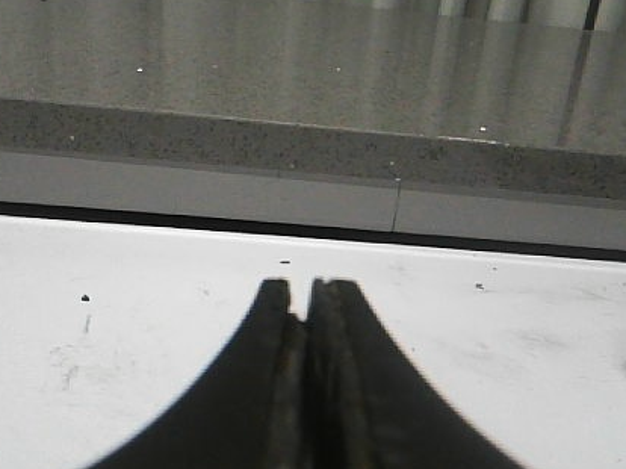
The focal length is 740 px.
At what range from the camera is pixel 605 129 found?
25.16 inches

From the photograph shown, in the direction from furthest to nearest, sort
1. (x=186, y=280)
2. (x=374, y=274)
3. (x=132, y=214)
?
(x=132, y=214) > (x=374, y=274) > (x=186, y=280)

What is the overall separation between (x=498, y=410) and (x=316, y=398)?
35.4cm

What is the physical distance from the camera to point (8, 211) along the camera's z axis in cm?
58.7

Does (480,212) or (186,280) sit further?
(480,212)

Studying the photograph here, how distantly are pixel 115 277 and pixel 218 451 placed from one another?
461mm

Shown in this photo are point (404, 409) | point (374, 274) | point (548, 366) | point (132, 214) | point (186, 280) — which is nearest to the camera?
point (404, 409)

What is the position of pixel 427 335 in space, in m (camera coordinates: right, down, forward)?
(0.075, 0.065, 0.493)

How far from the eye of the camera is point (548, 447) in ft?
1.344

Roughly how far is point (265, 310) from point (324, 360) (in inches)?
0.49

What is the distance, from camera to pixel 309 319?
0.407 ft

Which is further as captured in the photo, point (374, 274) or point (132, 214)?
point (132, 214)

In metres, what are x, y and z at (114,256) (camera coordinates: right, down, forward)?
(-0.143, 0.015, 0.541)

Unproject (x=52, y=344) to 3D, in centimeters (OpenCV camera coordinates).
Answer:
(-15.1, 6.3, 44.2)

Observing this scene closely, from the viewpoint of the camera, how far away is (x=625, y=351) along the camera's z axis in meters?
0.503

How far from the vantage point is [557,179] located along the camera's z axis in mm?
585

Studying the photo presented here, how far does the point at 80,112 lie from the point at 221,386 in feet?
1.647

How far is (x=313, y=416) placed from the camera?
0.102m

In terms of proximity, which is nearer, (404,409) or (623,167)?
(404,409)

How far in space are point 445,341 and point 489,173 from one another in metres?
0.157

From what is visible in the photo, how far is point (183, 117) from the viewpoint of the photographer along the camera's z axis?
0.553 meters

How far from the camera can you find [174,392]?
16.35 inches

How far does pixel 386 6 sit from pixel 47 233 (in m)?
0.749
